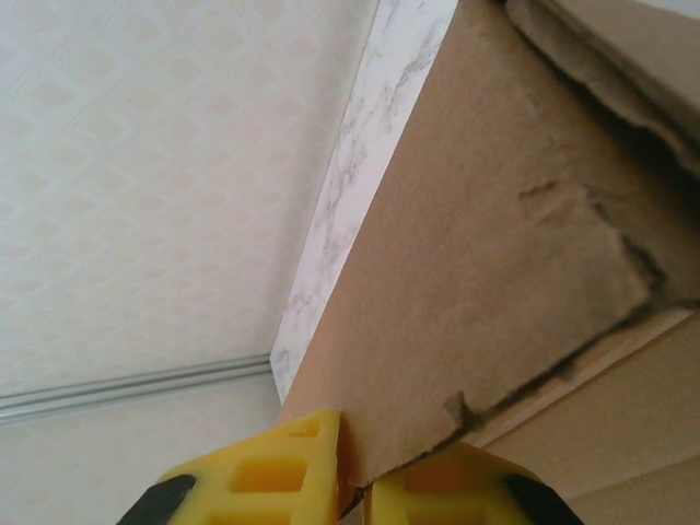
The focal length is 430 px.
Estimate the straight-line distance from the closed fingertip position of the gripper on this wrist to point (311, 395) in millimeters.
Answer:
20

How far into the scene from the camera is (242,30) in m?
0.382

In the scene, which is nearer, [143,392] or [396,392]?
[396,392]

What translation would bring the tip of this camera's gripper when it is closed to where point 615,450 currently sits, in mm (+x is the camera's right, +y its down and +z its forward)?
(118, 46, 98)

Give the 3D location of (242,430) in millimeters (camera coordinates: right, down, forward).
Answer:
(-200, 306, 800)

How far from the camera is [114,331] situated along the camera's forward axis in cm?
65.0

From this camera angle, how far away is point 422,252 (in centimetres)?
7.4

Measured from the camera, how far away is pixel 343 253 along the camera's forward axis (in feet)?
1.584

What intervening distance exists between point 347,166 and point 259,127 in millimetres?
105

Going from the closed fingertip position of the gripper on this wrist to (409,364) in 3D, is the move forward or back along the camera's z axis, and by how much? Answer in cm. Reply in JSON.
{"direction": "back", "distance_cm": 2.3}

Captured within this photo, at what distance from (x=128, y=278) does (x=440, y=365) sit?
59.4 cm

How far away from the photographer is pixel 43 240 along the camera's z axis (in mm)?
476

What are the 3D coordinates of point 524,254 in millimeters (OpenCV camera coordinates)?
(21, -1, 52)

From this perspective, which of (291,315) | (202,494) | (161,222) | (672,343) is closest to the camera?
(202,494)

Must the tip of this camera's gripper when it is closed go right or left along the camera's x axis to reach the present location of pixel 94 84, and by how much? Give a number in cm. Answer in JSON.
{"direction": "left", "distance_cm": 22.3}

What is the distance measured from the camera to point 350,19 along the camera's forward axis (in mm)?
409

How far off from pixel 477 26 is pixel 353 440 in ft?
0.241

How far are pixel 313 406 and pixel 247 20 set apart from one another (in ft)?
1.246

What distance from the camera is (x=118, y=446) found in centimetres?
71.1

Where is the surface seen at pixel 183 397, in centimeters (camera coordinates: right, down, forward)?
(-31.0, 24.5, 79.9)

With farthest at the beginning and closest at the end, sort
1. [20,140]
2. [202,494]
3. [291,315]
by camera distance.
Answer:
[291,315], [20,140], [202,494]

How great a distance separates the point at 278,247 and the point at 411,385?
57.9 cm

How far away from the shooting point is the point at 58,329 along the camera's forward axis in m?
0.599

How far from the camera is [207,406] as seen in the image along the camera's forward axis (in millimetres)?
801

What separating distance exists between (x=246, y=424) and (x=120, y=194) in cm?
50.4

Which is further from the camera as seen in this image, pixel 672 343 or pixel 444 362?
pixel 672 343

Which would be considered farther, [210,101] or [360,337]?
[210,101]
